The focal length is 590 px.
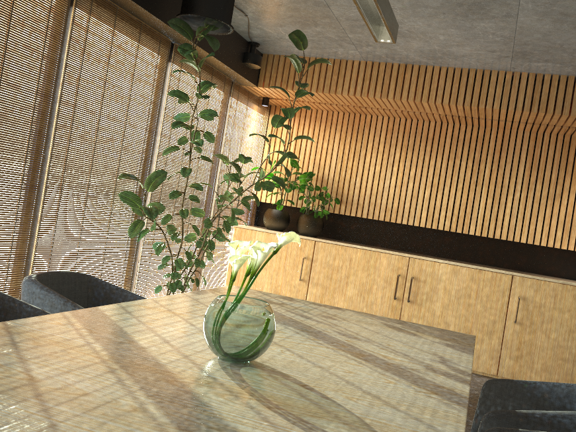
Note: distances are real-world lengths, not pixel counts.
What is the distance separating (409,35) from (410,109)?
1.56 m

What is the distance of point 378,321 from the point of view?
152 inches

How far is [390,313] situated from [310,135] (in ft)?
9.09

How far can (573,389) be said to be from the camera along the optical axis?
2999 mm

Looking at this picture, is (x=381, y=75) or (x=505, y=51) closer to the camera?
(x=505, y=51)

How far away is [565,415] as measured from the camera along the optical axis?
8.20 ft

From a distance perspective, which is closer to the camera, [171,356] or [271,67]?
[171,356]

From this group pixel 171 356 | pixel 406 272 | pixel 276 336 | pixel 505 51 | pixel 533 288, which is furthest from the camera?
pixel 406 272

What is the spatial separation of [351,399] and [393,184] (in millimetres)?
6130

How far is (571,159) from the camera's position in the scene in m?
7.28

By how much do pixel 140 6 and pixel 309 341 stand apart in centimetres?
343

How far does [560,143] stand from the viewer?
24.1 ft

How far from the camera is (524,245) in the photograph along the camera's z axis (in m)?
7.60

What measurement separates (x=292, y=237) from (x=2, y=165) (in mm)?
2727

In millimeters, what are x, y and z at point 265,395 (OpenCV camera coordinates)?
(-75, 602, 1977)

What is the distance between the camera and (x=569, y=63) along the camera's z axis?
5.89 meters

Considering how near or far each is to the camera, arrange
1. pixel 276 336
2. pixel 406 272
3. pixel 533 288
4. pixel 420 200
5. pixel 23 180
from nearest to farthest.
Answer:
pixel 276 336 → pixel 23 180 → pixel 533 288 → pixel 406 272 → pixel 420 200

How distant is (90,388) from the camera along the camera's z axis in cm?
178

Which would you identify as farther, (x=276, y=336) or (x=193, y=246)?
(x=193, y=246)

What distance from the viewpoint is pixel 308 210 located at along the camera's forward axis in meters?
8.56

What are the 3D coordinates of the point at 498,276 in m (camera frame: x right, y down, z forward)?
(2.51, 0.72, 6.93)

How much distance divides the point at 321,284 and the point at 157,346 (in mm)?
5337

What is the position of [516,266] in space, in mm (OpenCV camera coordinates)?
(2990, 665, 7618)
